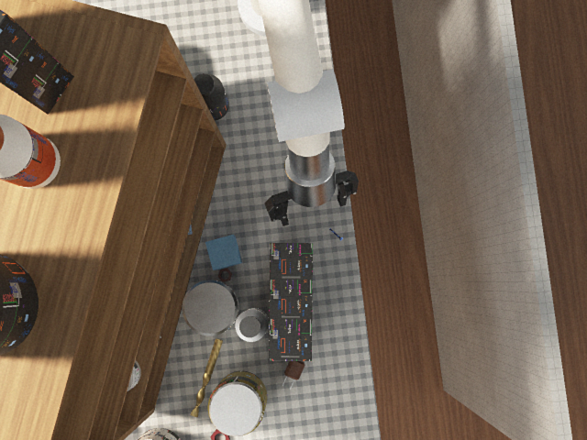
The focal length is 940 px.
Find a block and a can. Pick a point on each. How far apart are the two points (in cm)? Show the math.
Block: pixel (224, 252), depth ≈ 141.5 cm
Can: pixel (210, 307), depth ≈ 141.8 cm
Offset across the image ≈ 8.6 cm
Depth offset = 141.8 − 141.5 = 0.3 cm
Straight-line distance = √(offset across the image² + depth offset²) = √(8.6² + 0.3²) = 8.6 cm
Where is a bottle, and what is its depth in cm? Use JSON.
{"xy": [213, 94], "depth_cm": 134.3}
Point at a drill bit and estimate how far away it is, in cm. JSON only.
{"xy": [207, 375], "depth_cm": 143.7}
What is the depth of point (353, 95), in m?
2.401
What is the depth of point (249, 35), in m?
1.482
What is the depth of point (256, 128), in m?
1.472
